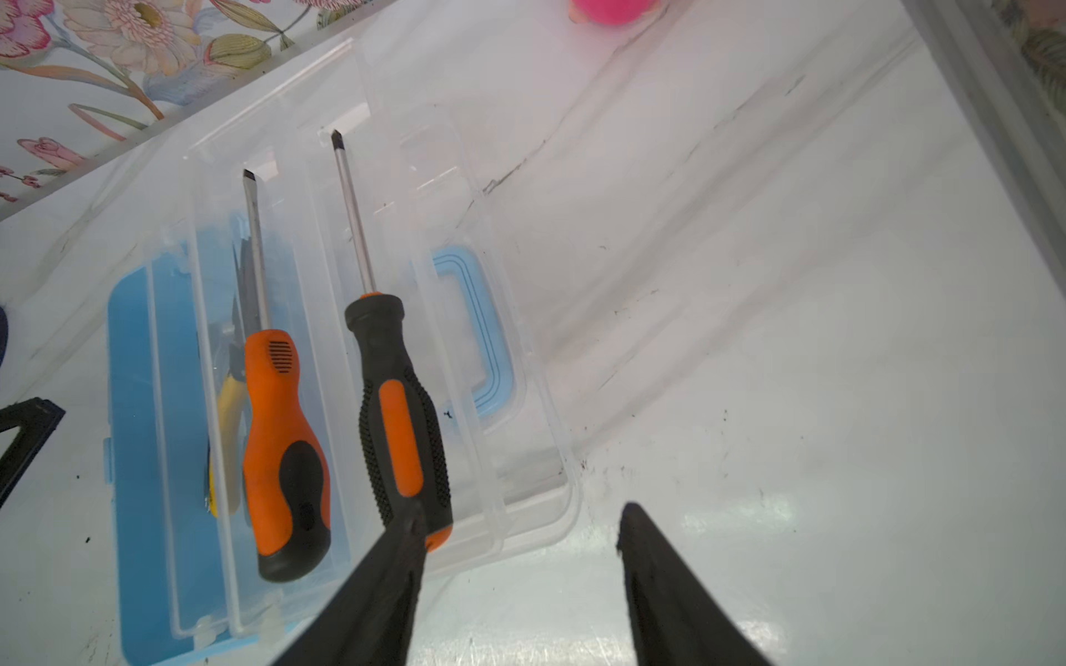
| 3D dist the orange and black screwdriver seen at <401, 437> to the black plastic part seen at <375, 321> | 5cm |
